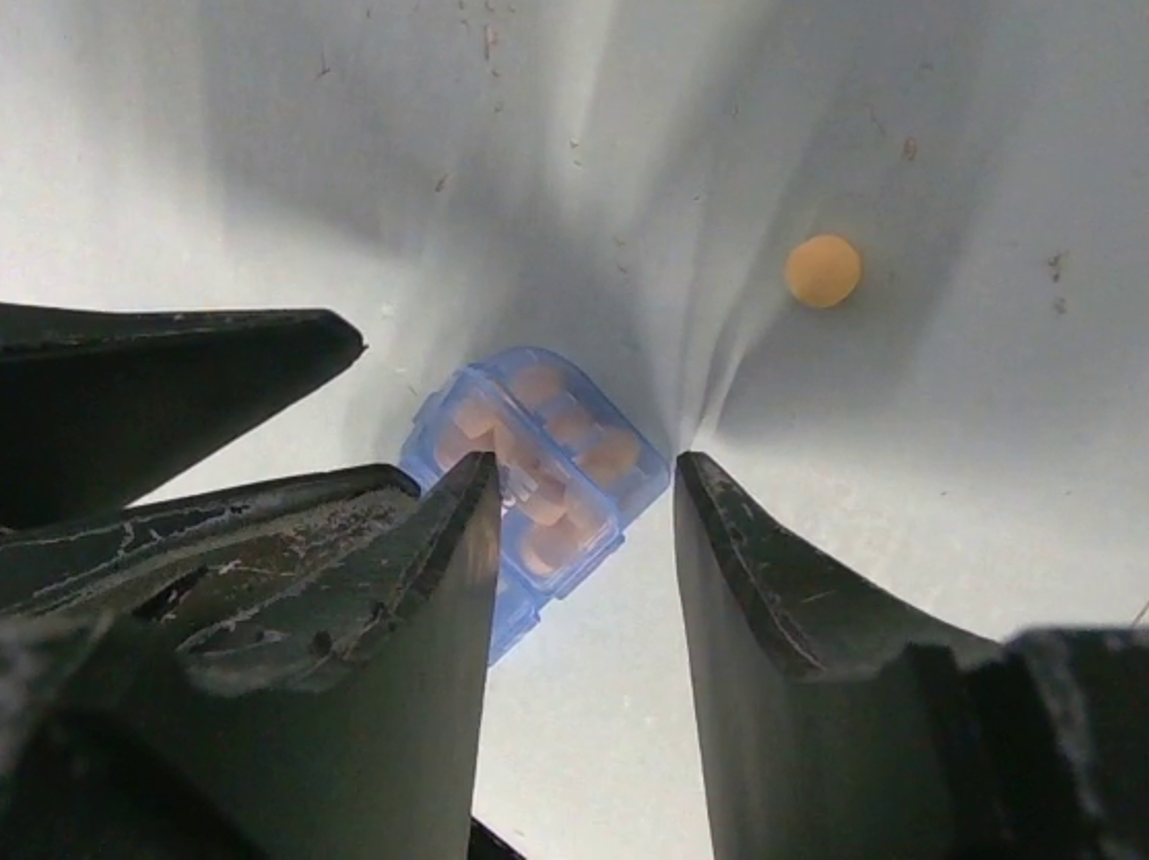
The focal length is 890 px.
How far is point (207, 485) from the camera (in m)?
0.25
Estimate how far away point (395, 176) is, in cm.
17.6
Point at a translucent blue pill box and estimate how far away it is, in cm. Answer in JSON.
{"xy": [520, 407], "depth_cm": 15.8}
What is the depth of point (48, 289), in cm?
26.4
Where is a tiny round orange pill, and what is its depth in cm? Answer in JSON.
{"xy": [824, 267], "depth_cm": 13.0}
